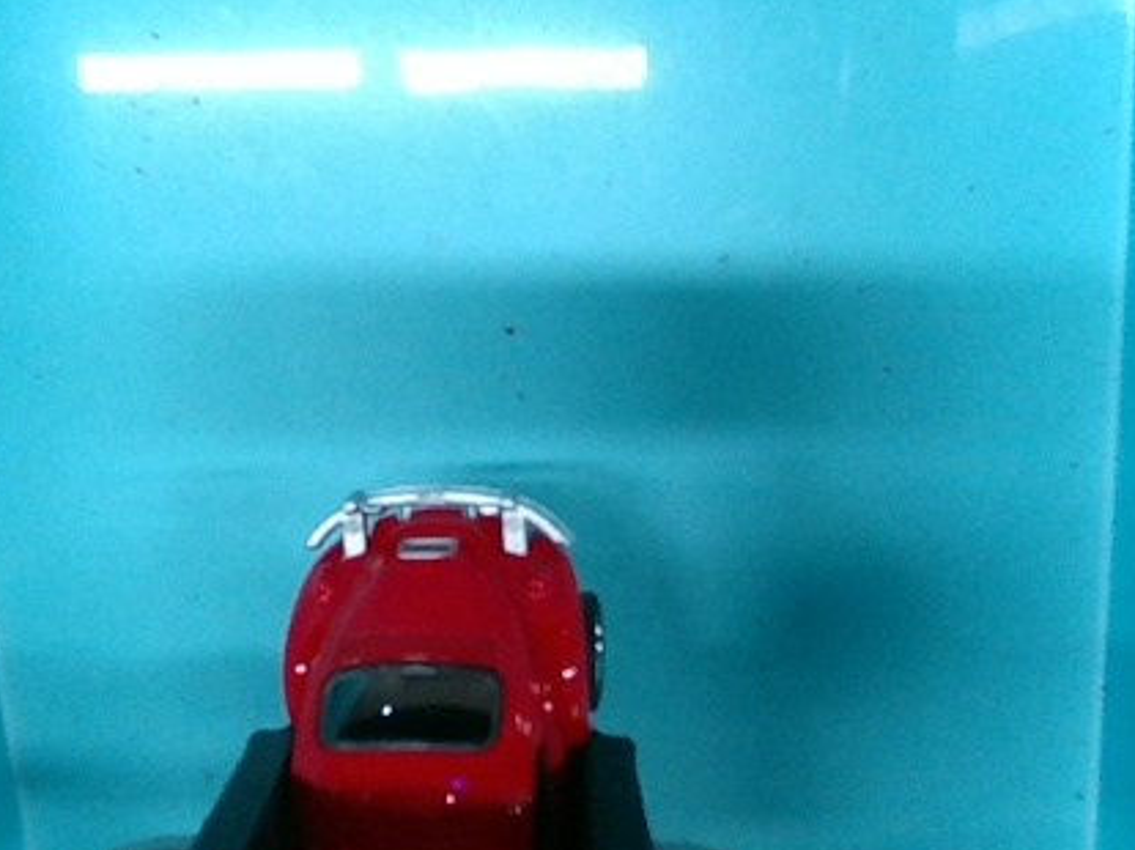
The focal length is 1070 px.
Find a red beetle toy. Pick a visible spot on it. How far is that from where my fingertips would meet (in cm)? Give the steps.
Where the fingertips would meet: at (447, 799), depth ≈ 16.4 cm
Red beetle toy: at (431, 684), depth ≈ 13.6 cm
Ahead = object depth − fingertip depth = 13.6 − 16.4 = -2.8 cm
Right of the fingertips ≈ 0.0 cm
Down from the fingertips ≈ -2.5 cm
Distance = √(ahead² + right² + down²) = √((-2.8)² + 0.0² + (-2.5)²) = 3.8 cm
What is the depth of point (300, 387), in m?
0.199
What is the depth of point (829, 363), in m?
0.197
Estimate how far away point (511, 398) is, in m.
0.199
